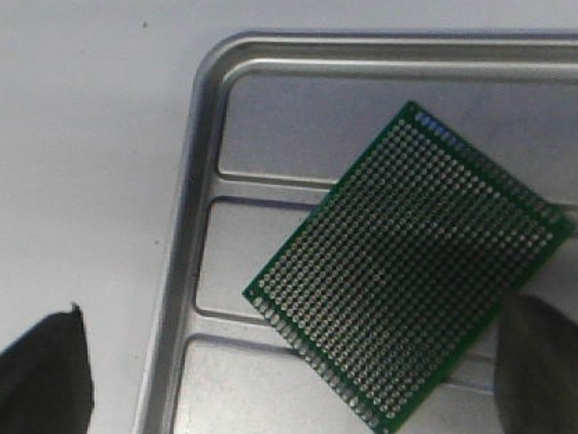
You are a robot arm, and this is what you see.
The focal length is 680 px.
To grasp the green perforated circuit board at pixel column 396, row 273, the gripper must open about 0.081m.
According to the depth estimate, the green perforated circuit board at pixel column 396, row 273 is 0.203m from the camera.
